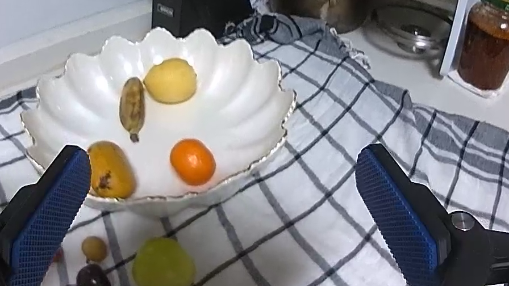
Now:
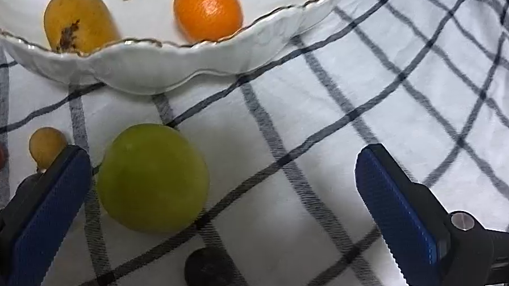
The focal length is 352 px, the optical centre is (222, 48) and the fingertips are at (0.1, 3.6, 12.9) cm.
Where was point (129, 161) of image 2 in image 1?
[149, 257]
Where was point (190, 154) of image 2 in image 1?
[184, 252]
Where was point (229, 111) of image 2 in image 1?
[207, 224]
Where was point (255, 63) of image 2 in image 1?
[224, 197]
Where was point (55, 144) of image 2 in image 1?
[99, 247]
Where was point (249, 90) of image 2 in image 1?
[220, 210]
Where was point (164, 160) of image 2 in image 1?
[169, 256]
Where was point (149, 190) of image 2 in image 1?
[161, 272]
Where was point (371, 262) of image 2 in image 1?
out of view
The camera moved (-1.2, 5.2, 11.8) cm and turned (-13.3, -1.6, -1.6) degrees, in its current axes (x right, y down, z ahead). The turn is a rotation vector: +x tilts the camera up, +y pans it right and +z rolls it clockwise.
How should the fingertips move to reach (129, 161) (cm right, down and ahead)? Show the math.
Same point in image 1: (149, 257)
Lens distortion: too large to triangulate
Depth by eye ≈ 12.9 cm
Right of the camera ≈ -3.7 cm
Down from the camera ≈ 4.4 cm
Offset = (right, down, depth) − fingertips = (-3.7, 4.4, 12.9) − (0.1, 3.6, 12.9) = (-3.8, 0.8, 0.0) cm
If I closed now, would that point be between the fingertips? maybe
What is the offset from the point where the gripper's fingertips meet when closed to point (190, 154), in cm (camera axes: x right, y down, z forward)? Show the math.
Same point in image 1: (184, 252)
Lens distortion: too large to triangulate
Depth by eye ≈ 13.8 cm
Right of the camera ≈ -1.3 cm
Down from the camera ≈ 4.3 cm
Offset = (right, down, depth) − fingertips = (-1.3, 4.3, 13.8) − (0.1, 3.6, 12.9) = (-1.4, 0.7, 0.9) cm
If I closed now, would that point be between the fingertips? maybe
